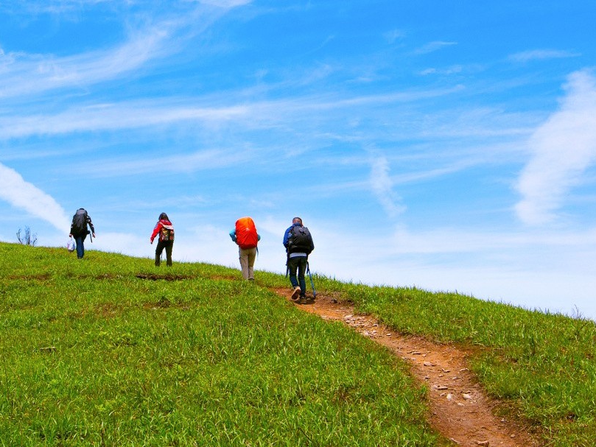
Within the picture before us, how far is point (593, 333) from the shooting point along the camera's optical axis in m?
12.9

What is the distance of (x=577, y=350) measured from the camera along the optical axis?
11704 mm

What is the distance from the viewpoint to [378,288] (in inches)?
732

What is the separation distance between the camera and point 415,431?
8.19 metres

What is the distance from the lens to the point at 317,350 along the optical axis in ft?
37.4

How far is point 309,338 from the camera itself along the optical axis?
39.7ft

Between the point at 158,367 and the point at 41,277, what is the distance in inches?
480

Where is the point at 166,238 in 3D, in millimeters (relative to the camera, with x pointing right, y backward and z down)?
(-5510, -22957, 658)

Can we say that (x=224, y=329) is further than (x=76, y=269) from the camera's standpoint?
No

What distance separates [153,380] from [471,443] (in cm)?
536

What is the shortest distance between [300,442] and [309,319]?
6.07 metres

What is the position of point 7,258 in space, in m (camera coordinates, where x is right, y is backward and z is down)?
(-13.39, -24.82, 1.61)

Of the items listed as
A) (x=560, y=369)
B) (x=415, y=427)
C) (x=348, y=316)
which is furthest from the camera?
(x=348, y=316)

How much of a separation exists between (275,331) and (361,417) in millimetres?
4300

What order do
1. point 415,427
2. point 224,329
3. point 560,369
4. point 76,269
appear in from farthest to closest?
point 76,269 > point 224,329 > point 560,369 > point 415,427

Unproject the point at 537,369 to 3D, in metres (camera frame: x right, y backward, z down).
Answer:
(4.54, -10.82, 2.78)

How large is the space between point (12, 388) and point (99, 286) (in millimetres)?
9297

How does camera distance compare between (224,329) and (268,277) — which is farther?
(268,277)

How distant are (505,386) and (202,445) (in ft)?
18.1

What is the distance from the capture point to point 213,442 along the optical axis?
24.9 feet

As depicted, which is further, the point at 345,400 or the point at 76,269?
the point at 76,269

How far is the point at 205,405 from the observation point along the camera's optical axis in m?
8.80

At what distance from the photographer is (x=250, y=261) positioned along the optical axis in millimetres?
19933
